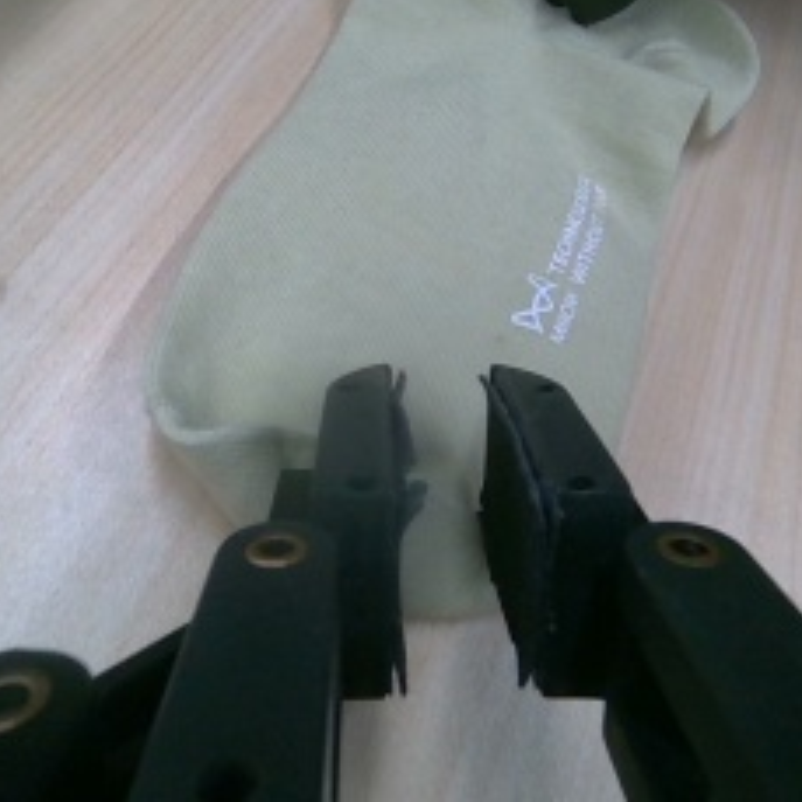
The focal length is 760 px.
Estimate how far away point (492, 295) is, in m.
0.14
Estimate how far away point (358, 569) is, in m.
0.07
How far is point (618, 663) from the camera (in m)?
0.07
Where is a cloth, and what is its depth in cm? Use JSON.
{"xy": [432, 232], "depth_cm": 13.8}
